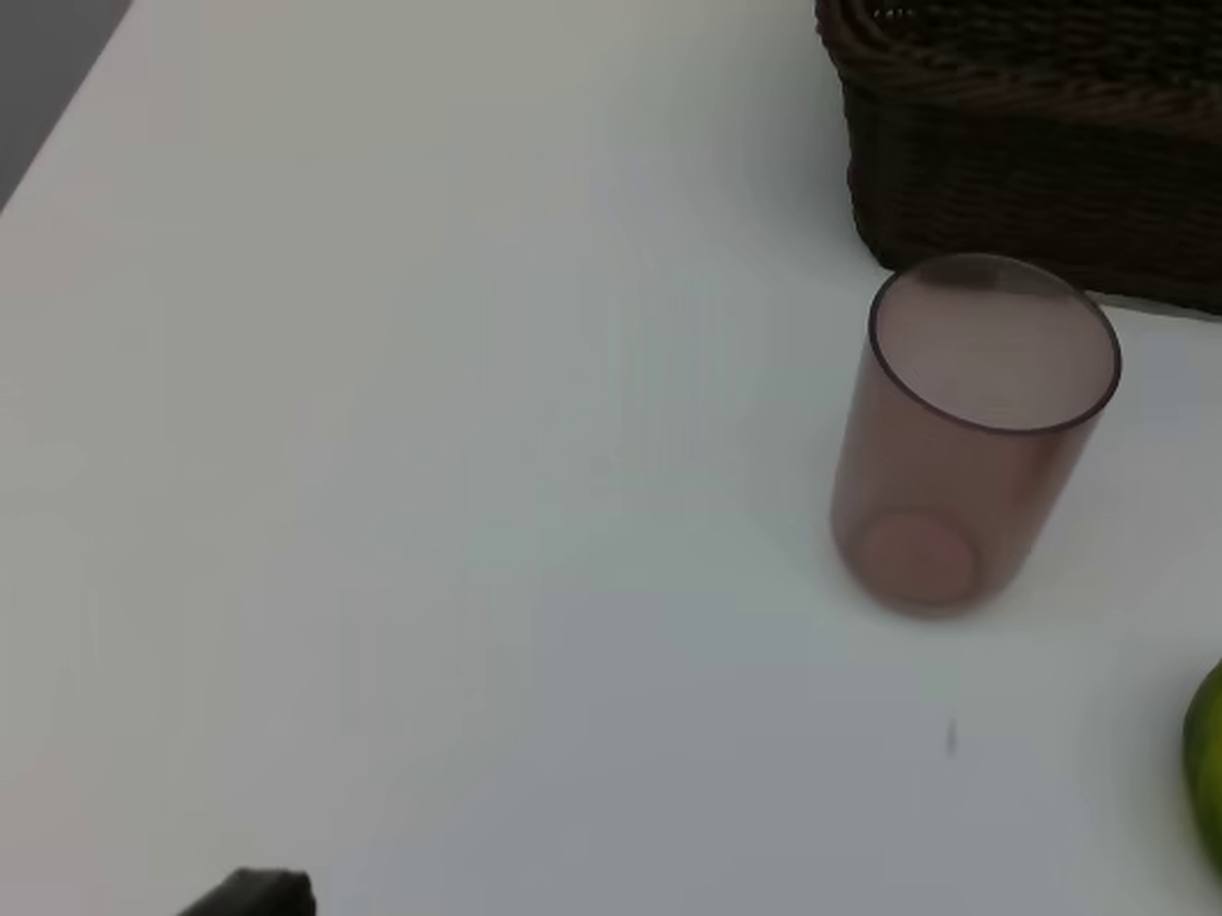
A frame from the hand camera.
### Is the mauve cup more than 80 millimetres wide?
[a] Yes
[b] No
[b]

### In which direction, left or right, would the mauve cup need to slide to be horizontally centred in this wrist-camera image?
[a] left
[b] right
[a]

